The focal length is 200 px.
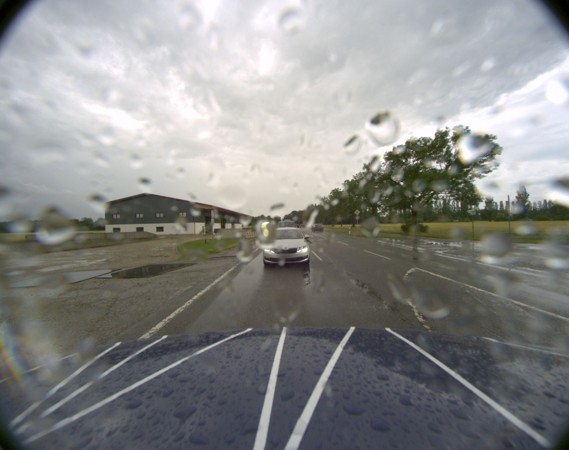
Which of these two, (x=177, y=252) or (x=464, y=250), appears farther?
(x=177, y=252)

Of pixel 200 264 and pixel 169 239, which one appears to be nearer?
pixel 200 264

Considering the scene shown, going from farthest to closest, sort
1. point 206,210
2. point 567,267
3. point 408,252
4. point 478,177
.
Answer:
point 206,210
point 478,177
point 408,252
point 567,267

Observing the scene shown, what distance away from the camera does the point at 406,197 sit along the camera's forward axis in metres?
22.4

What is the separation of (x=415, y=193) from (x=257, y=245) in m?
18.1

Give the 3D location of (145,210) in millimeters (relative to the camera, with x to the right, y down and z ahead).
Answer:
(-34844, -4111, 49709)

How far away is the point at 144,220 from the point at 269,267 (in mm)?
54489

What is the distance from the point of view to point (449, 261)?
8.36m

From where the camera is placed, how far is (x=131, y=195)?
160ft

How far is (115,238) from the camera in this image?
35508mm

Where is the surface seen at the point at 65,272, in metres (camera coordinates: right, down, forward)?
(-11.65, 2.38, 10.56)

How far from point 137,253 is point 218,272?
14.8 meters

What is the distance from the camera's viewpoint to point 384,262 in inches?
316

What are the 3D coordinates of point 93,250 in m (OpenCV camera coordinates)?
(-20.07, 2.43, 20.86)

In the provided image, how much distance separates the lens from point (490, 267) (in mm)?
7340

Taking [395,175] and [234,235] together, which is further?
[234,235]

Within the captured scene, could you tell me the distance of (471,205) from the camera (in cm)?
2082

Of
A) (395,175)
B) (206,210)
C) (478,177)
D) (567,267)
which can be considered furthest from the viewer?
(206,210)

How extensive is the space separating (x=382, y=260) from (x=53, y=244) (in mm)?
44421

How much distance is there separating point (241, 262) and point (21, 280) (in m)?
10.2

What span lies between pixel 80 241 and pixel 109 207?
2138 cm

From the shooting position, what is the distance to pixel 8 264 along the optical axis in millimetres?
13821

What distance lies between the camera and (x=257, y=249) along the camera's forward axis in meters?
14.0
